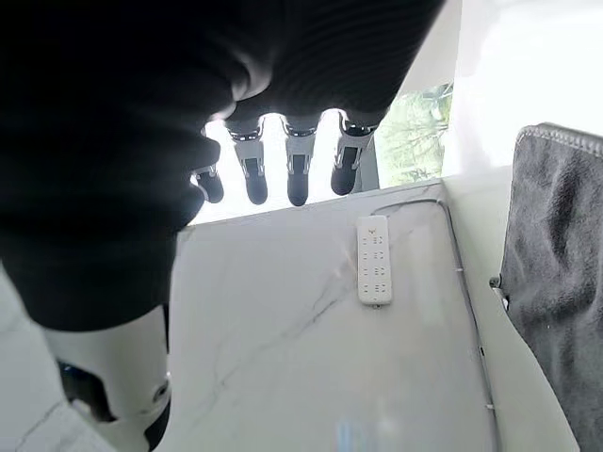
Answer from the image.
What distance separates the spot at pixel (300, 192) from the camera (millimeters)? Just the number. 177
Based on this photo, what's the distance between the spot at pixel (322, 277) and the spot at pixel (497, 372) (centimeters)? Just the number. 38.2
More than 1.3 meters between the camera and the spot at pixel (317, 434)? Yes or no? no
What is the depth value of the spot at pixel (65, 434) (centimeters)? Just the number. 69.0
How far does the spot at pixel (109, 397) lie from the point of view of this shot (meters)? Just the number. 0.067
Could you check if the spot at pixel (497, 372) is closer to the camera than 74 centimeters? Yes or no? yes
